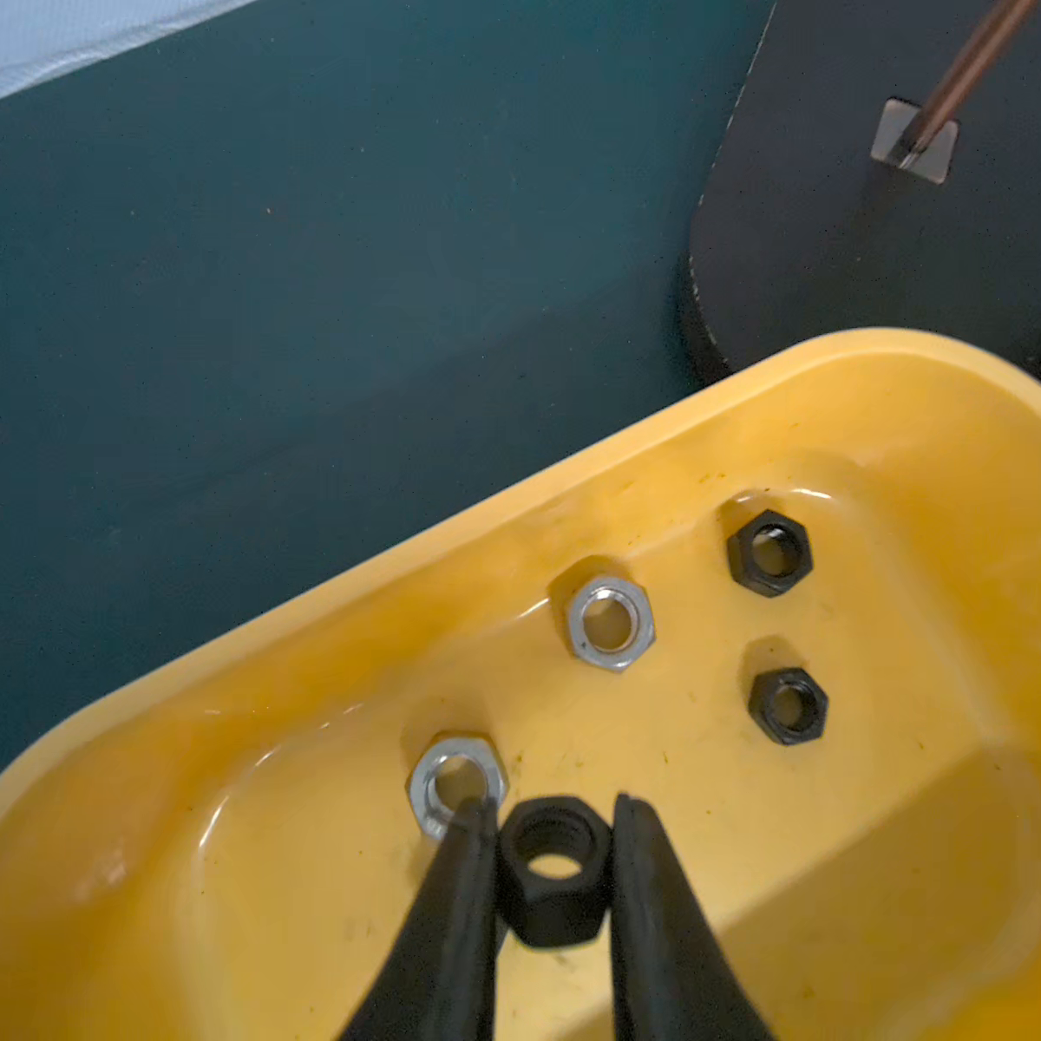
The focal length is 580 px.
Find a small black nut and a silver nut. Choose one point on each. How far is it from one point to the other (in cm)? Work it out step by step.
Small black nut: at (788, 699), depth ≈ 16.3 cm
Silver nut: at (614, 638), depth ≈ 16.6 cm
Difference in the image plane ≈ 5.1 cm
Depth difference = 16.6 - 16.3 = 0.3 cm
Total distance = √(difference in the image plane² + depth difference²) = √(5.1² + 0.3²) = 5.1 cm
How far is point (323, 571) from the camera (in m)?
0.17
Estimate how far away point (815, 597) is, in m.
0.17
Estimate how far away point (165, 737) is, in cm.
12.1
